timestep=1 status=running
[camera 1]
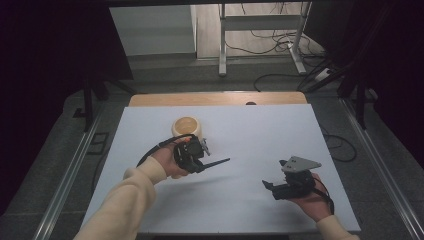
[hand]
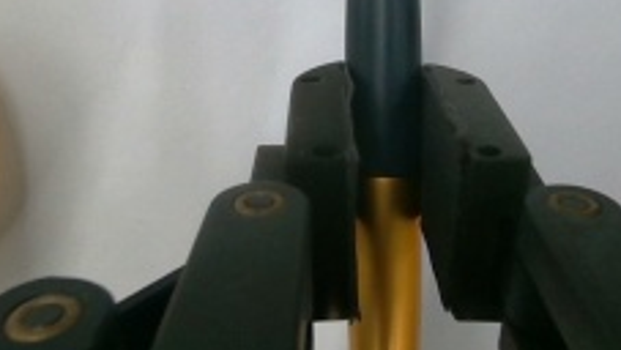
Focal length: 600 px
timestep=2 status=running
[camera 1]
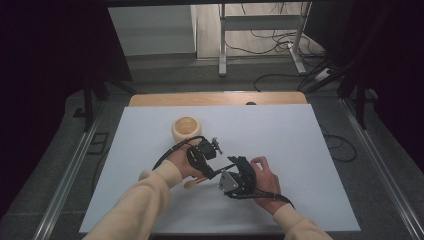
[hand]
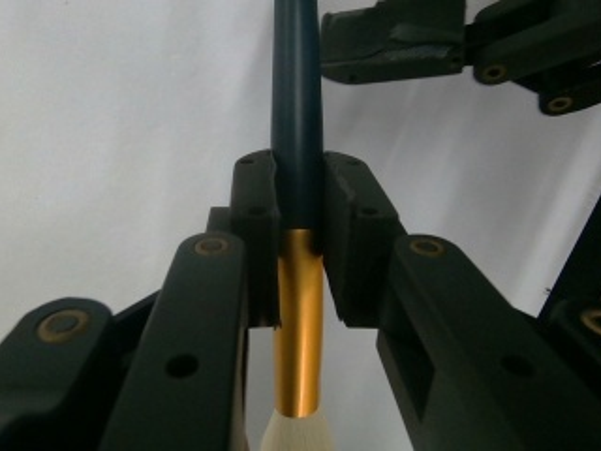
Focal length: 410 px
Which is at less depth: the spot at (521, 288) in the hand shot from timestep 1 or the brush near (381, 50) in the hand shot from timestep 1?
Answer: Closer: the spot at (521, 288) in the hand shot from timestep 1
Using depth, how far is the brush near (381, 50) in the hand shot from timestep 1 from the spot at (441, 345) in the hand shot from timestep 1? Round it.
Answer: Estimated: 0.11 m.
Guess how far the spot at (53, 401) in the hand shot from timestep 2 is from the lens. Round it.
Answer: The spot at (53, 401) in the hand shot from timestep 2 sits about 0.05 m away.
